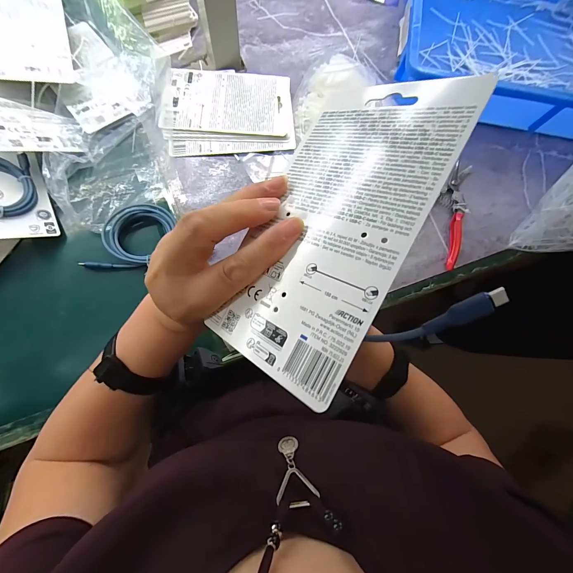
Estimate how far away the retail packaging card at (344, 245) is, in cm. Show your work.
Endpoints: (491, 72), (314, 412)
True size ≈ 21.0 cm
Size in pixels = √((491 - 314)² + (412 - 72)²) = 383 px
Focal length ≈ 290 px
Distance from the camera = focal length × true size / size in pixels = 290 × 21.0 / 383 = 15.9 cm
